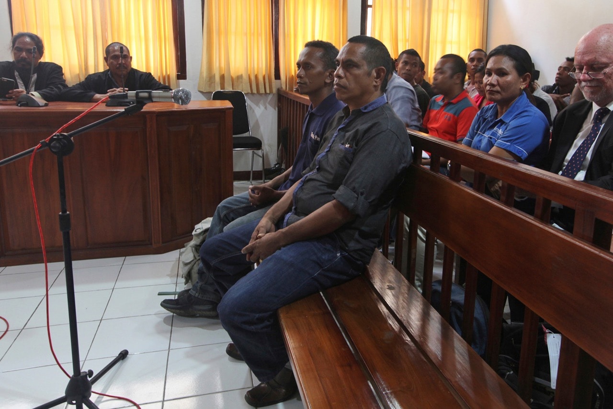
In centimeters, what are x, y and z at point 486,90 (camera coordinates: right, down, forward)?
(73, -46, 202)

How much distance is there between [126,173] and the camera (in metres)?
3.11

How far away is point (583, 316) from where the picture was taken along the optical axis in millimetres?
1021

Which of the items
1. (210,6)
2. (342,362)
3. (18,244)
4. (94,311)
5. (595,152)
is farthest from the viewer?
(210,6)

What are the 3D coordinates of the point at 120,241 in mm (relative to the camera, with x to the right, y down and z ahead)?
(-1190, 236, 3215)

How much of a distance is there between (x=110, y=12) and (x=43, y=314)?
3.57 meters

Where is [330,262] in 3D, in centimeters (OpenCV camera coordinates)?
(8, 20, 172)

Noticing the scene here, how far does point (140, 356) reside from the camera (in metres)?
2.13

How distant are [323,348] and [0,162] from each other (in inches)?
41.4

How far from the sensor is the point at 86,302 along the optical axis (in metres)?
2.62

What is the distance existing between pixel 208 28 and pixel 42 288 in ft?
11.4

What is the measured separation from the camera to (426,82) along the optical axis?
5.03 meters

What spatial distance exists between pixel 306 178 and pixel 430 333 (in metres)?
0.76

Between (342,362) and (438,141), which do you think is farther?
(438,141)

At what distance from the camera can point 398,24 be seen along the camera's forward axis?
19.1 feet

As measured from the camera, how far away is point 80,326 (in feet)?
7.78

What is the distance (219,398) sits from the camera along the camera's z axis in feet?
6.13

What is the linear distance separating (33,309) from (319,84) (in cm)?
181

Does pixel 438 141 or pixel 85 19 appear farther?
pixel 85 19

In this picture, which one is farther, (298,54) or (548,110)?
(298,54)

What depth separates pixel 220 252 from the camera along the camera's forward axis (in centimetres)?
219

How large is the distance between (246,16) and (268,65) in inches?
22.2

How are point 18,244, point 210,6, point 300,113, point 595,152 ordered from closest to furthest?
point 595,152, point 18,244, point 300,113, point 210,6
